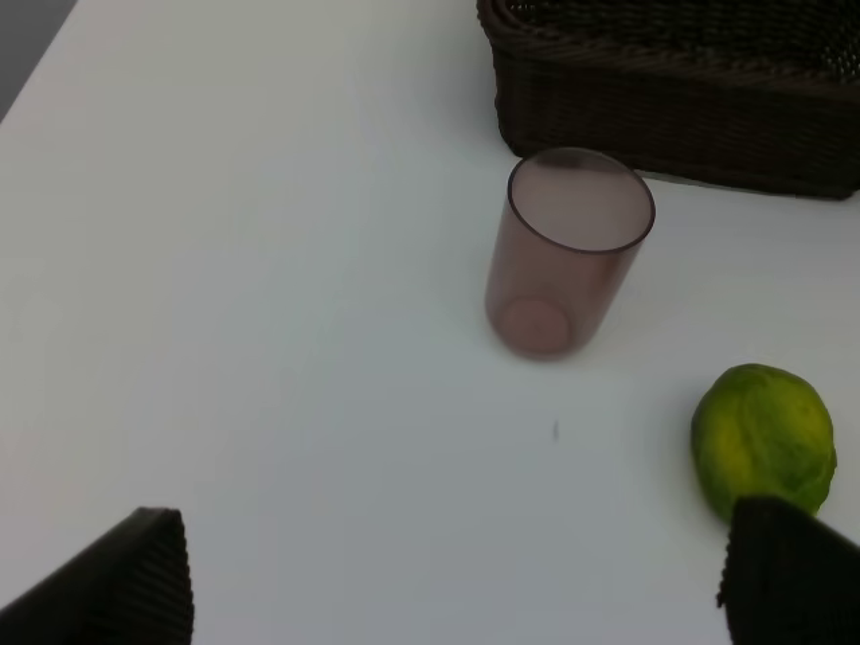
Operator: How much reach is still needed along the approach axis to get level with the dark brown basket near 733,93? Use inches.
Robot: 14.6
Operator: Report fingertip-to-green fruit near 762,426 range. Use inches.
Robot: 10.9
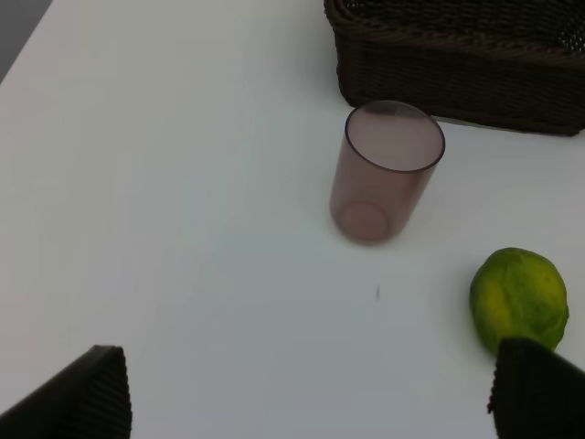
Operator: How much reach is still needed along the approach axis to get level with the dark brown basket near 496,63? Use inches.
Robot: 14.6
Operator: Report fingertip-to-mauve cup near 393,146 range. Use inches.
Robot: 11.9
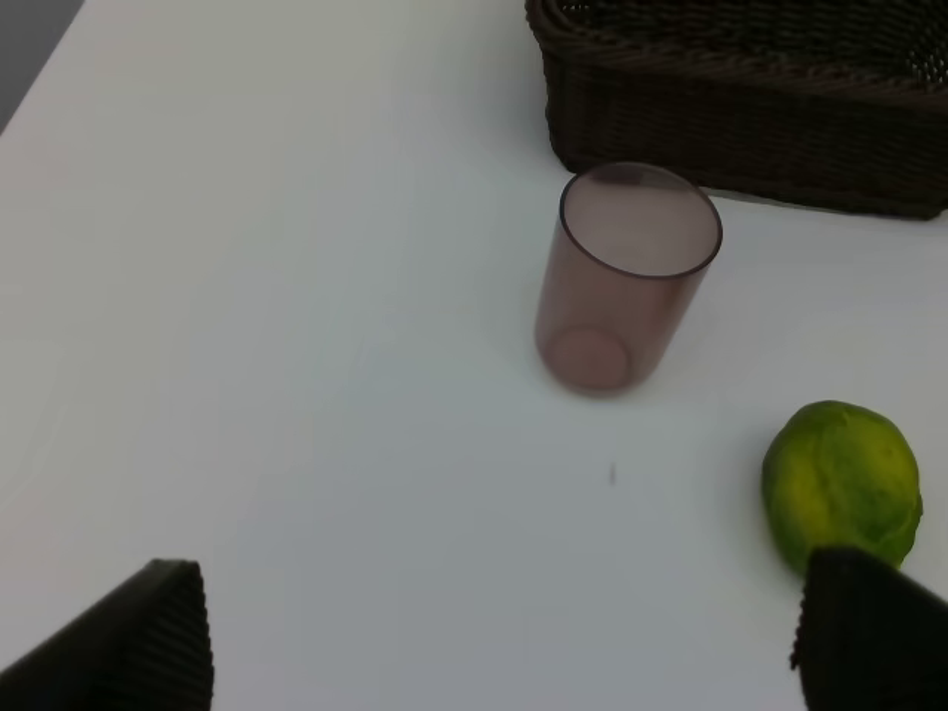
Operator: How much reach is still needed along the approach axis to get level with the mauve cup near 637,240? Use inches.
Robot: 11.5
Operator: Report fingertip-to-green fruit near 840,470 range. Use inches.
Robot: 10.9
